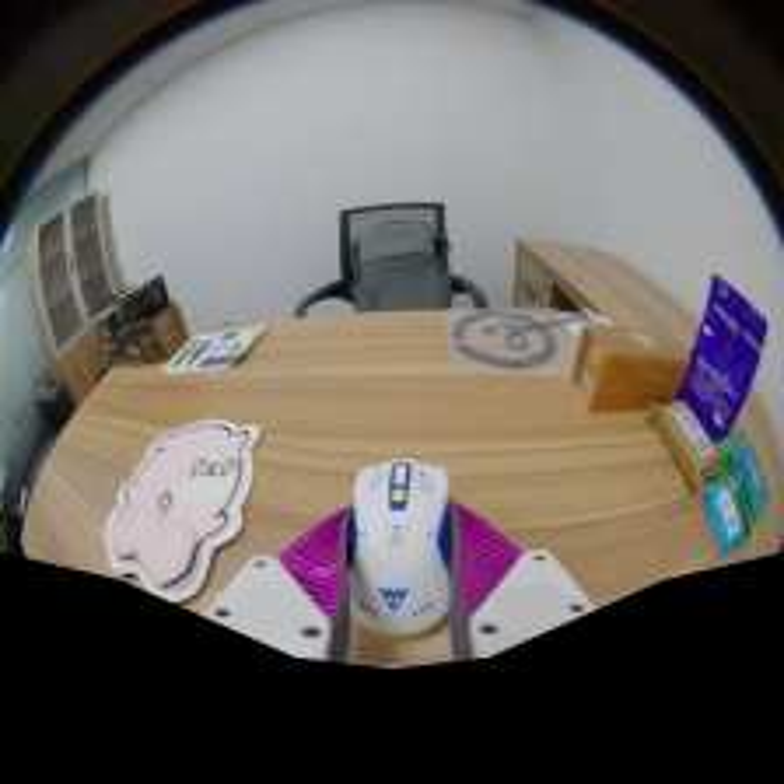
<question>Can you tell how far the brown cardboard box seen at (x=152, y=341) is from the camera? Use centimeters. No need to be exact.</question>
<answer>49 cm</answer>
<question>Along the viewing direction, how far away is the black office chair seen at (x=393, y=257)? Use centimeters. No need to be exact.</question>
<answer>104 cm</answer>
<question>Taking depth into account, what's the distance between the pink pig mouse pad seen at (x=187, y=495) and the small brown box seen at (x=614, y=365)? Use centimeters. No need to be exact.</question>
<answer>46 cm</answer>
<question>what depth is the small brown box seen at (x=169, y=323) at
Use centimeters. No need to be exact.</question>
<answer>52 cm</answer>
